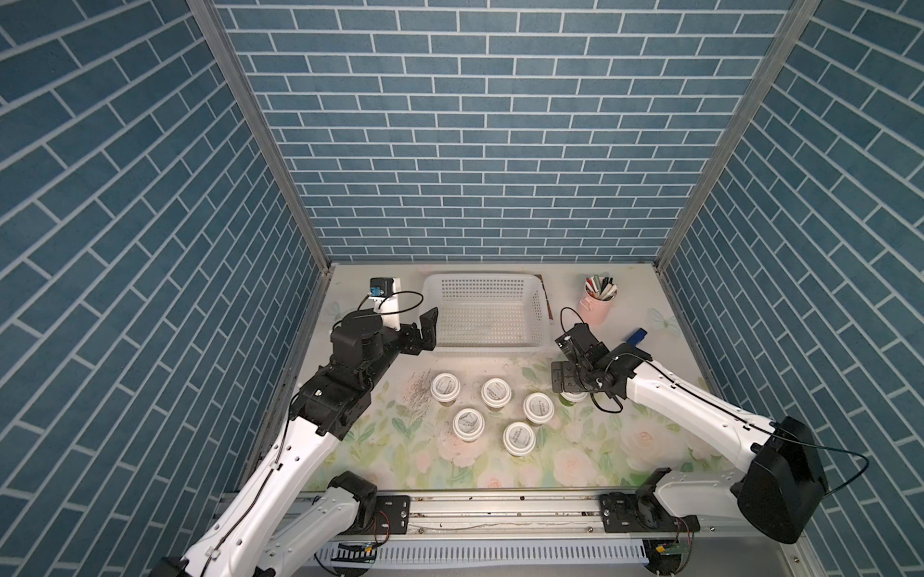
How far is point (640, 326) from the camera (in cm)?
104.8
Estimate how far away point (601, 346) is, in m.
0.653
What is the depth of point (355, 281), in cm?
118.6
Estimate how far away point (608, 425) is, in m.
0.885
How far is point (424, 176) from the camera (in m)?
1.014
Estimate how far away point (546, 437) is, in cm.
85.9
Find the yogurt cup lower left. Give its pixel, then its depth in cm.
(468, 424), 81.6 cm
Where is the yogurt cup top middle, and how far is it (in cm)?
(496, 393), 86.3 cm
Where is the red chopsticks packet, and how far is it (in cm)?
(546, 293), 113.7 cm
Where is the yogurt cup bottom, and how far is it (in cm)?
(519, 438), 79.3 cm
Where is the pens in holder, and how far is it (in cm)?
(602, 289), 103.4 cm
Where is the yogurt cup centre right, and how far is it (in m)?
(538, 408), 0.842 m
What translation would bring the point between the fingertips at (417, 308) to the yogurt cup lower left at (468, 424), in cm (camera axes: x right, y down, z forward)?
10.0, 27.3, 11.0
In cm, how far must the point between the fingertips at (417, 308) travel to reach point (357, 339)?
23.2
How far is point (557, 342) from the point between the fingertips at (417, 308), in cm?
28.4
